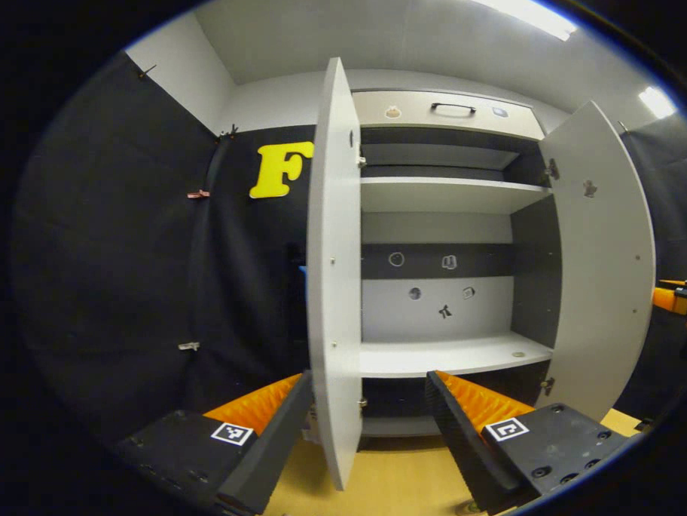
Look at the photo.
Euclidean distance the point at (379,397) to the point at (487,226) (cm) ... 69.5
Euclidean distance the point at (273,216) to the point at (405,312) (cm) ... 64.0
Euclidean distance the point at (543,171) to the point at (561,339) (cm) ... 46.9
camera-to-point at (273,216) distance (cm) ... 92.1
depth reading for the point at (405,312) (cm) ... 69.6
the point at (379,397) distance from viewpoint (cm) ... 60.9
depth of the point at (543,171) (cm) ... 41.6
